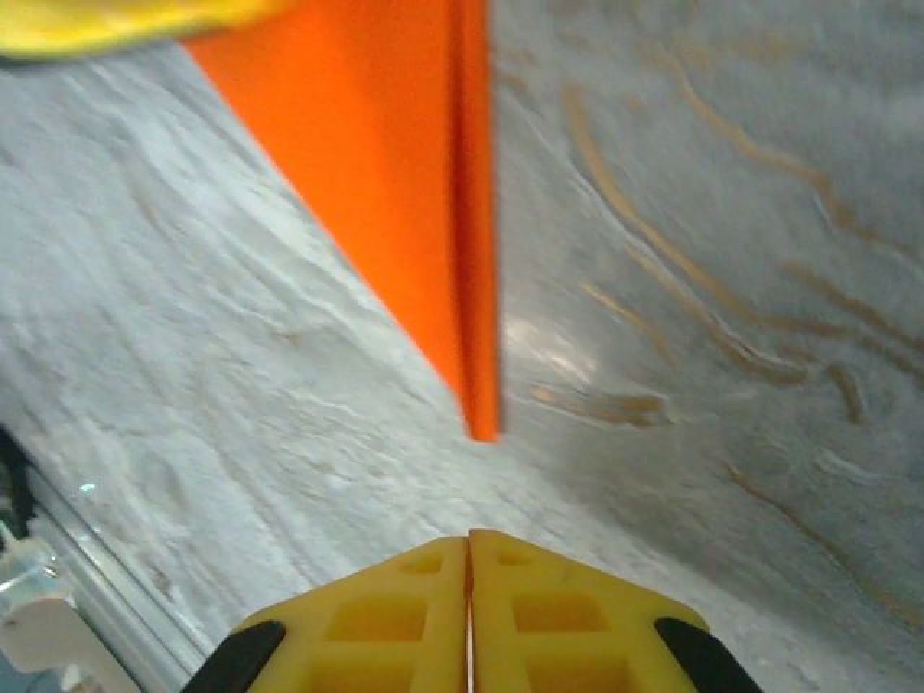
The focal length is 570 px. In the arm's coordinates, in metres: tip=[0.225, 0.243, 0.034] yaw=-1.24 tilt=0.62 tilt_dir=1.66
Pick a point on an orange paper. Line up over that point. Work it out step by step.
Orange paper: at (364, 94)
Where the gripper would land: (531, 500)
Gap right in the image ≈ -0.032 m
Gap up in the image ≈ 0.076 m
Image right, in the arm's axes = (cos(yaw), sin(yaw)) = (cos(-1.24), sin(-1.24)) = (0.325, -0.946)
Image up, in the arm's axes = (-sin(yaw), cos(yaw)) = (0.946, 0.325)
Move = gap right × image right + gap up × image up = -0.032 × (0.325, -0.946) + 0.076 × (0.946, 0.325) = (0.061, 0.055) m
Target = tip + move = (0.225, 0.243) + (0.061, 0.055) = (0.286, 0.298) m
Distance to move = √(0.061² + 0.055²) = 0.082 m
Lined up before the move (within 0.02 m)? 0.082 ≥ 0.02, so no
